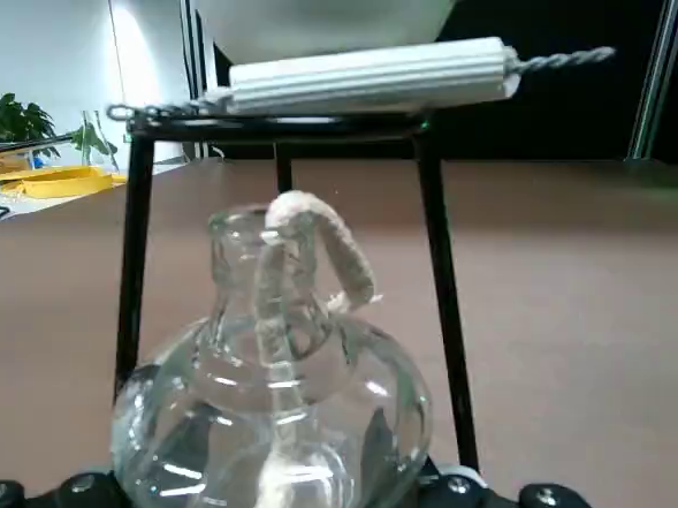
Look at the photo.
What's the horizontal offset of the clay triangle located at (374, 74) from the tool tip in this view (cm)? 2.2 cm right
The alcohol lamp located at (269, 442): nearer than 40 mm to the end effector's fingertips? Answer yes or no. no
